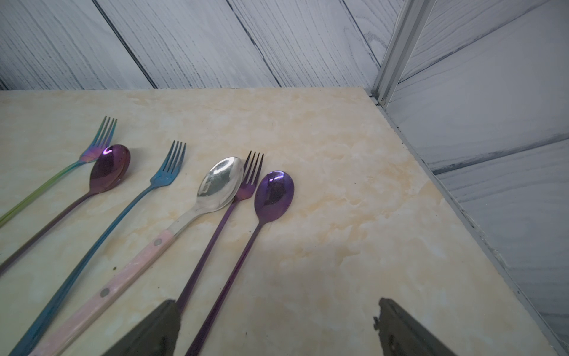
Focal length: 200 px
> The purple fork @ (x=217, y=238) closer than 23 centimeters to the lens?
Yes
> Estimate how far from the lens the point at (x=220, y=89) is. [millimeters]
Around 337 millimeters
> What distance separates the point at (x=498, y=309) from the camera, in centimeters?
Around 16.7 centimeters
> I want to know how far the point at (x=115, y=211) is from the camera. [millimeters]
Around 192 millimeters
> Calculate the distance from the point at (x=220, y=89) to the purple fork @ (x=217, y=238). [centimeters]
Around 25.3 centimeters
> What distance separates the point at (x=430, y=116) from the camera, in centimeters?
Around 33.8 centimeters
